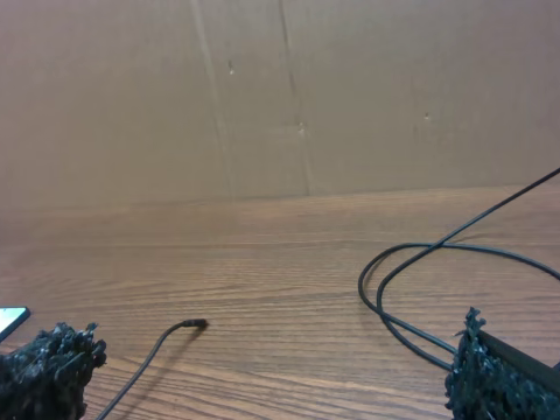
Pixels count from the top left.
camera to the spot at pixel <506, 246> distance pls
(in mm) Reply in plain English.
Along the camera's viewing axis, the spot at pixel <506, 246> is 424 mm out.
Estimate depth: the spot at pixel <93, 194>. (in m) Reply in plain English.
In camera coordinates, the spot at pixel <93, 194> has a depth of 0.80 m.
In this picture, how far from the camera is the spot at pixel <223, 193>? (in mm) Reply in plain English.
The camera sees the spot at pixel <223, 193> at a depth of 708 mm.
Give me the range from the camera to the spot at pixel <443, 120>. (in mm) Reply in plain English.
The spot at pixel <443, 120> lies at roughly 547 mm from the camera.
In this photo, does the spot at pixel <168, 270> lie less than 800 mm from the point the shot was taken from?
Yep
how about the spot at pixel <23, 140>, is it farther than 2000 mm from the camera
Nope
